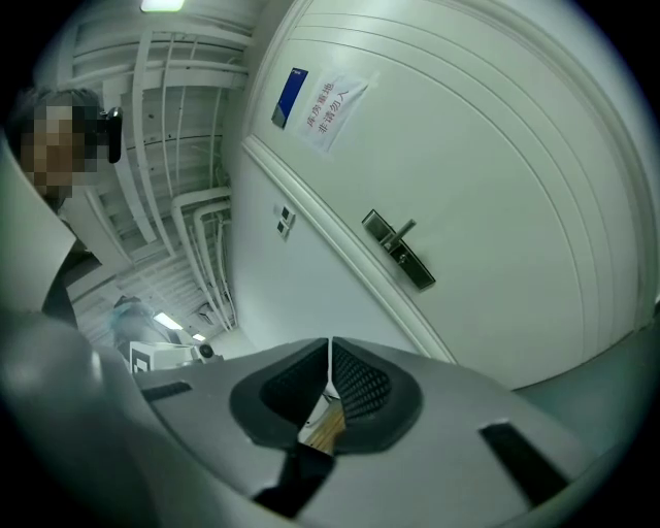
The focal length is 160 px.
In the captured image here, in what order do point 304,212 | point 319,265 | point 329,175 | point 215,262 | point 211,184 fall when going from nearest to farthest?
point 329,175 → point 304,212 → point 319,265 → point 211,184 → point 215,262

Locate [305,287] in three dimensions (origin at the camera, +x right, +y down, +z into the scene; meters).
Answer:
(-0.168, 0.157, 0.991)

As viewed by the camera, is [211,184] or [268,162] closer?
[268,162]

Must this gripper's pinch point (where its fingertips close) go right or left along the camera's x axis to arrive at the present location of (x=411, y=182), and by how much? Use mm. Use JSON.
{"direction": "right", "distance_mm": 248}

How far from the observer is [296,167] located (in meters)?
0.640

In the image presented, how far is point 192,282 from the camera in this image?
1.972 meters

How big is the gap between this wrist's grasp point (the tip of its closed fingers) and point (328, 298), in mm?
802

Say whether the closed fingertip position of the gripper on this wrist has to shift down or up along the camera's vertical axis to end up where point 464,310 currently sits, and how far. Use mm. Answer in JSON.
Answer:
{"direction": "down", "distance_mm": 120}

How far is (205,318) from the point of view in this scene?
2.909 metres

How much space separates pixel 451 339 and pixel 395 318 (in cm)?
26.1

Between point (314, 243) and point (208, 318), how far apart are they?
12.529 feet

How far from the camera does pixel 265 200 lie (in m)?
0.879

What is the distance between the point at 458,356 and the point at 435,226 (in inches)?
23.16

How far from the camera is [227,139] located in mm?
895

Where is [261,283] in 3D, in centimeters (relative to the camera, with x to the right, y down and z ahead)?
(-70.4, 20.1, 147.5)

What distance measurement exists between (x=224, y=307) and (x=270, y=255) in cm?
272.5

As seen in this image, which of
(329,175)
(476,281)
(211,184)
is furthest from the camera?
(211,184)

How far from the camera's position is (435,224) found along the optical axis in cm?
41.7

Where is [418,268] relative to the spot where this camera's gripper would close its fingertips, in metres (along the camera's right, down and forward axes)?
(0.305, -0.033, 0.392)

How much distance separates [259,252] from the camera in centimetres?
121.7

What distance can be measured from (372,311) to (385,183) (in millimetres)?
561

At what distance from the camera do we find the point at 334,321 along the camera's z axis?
95.6 centimetres

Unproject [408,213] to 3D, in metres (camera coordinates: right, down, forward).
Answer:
(0.245, -0.156, 0.456)

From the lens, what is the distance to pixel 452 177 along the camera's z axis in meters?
0.336

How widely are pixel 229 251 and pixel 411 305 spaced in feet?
6.779

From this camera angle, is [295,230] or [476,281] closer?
[476,281]
